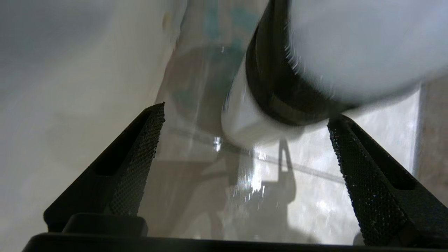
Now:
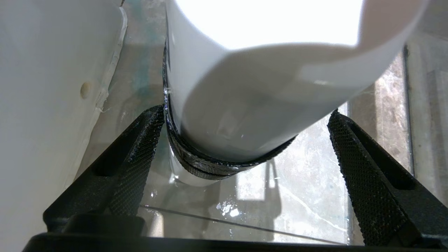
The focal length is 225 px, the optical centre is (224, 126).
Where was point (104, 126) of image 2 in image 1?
[177, 63]
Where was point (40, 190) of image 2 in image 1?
[130, 112]
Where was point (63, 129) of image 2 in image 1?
[148, 58]
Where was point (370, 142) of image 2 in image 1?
on the gripper
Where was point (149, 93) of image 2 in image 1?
[219, 34]
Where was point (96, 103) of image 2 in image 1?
[171, 39]
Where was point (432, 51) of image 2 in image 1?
out of view
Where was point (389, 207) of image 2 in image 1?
on the gripper
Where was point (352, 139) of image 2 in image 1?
on the gripper
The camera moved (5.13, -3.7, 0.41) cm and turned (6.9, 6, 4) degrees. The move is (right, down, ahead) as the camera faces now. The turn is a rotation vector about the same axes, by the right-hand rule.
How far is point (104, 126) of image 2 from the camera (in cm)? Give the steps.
In image 1: (177, 63)
Lens distortion: small
Corrected for the turn = (177, 63) rotated by (-6.9, -6, -4) degrees = (150, 94)
Parallax in x = 150 − 104 = 46 px
Pixels from centre = 150 − 224 = -74 px
Depth = (focal length × move right − pixels from centre × move ahead) ÷ parallax = (225 × 5.13 − (-74) × 0.41) ÷ 46 = (1154.25 − (-30.34)) ÷ 46 = 1184.59 ÷ 46 = 25.8 cm
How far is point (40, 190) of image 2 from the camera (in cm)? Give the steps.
In image 1: (130, 112)
Lens distortion: small
Corrected for the turn = (130, 112) rotated by (-6.9, -6, -4) degrees = (101, 147)
Parallax in x = 101 − 40 = 61 px
Pixels from centre = 101 − 224 = -123 px
Depth = (focal length × move right − pixels from centre × move ahead) ÷ parallax = (225 × 5.13 − (-123) × 0.41) ÷ 61 = (1154.25 − (-50.43)) ÷ 61 = 1204.68 ÷ 61 = 19.7 cm
